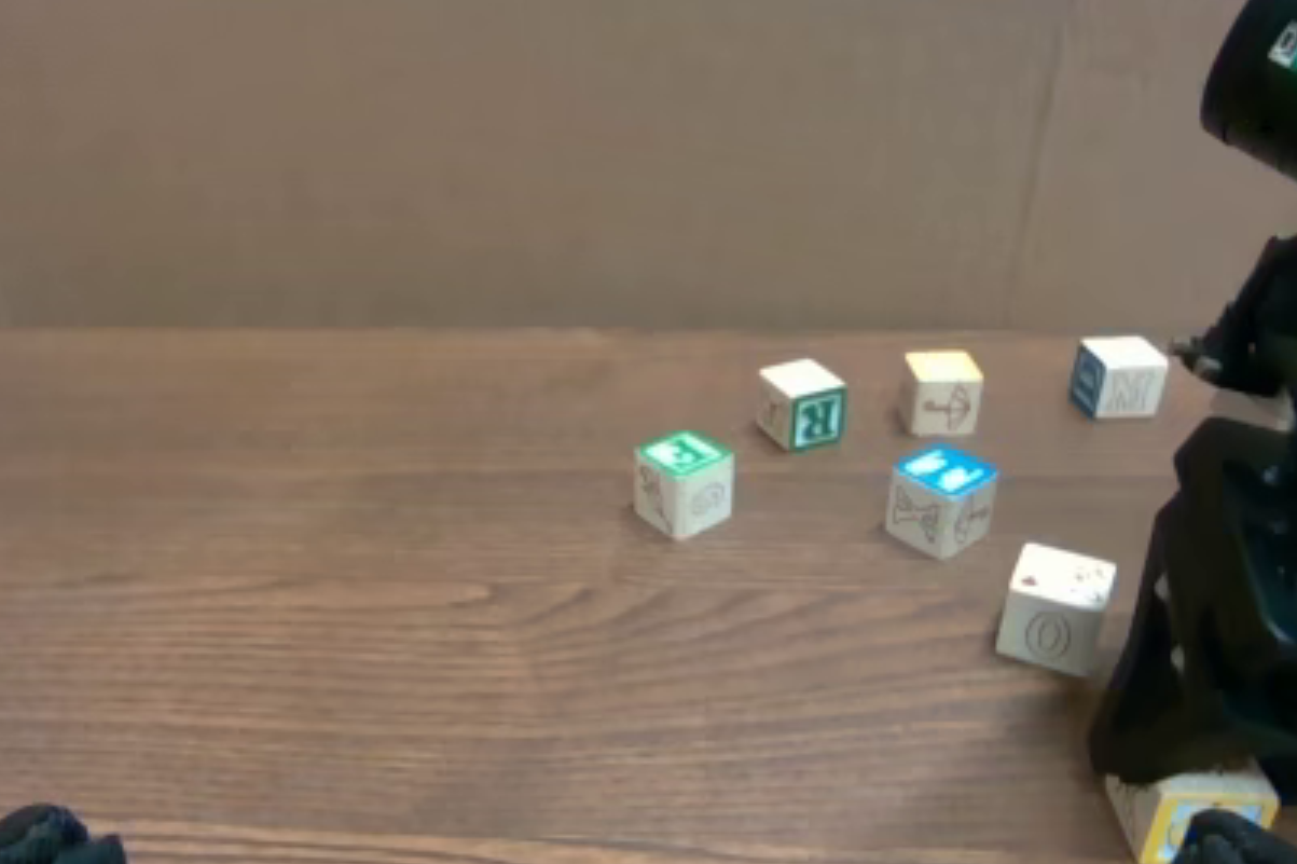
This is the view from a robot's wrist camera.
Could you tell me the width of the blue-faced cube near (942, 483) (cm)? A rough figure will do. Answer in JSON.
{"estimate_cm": 4}
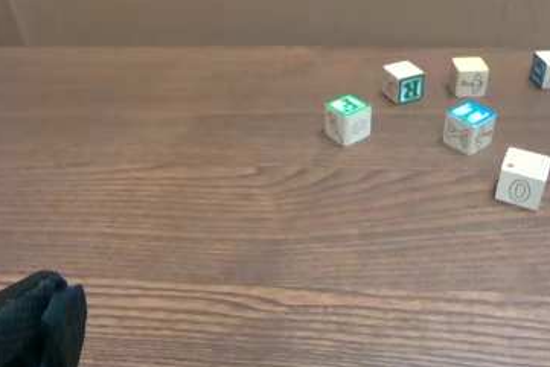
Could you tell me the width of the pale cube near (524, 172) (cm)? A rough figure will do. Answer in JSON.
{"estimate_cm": 3}
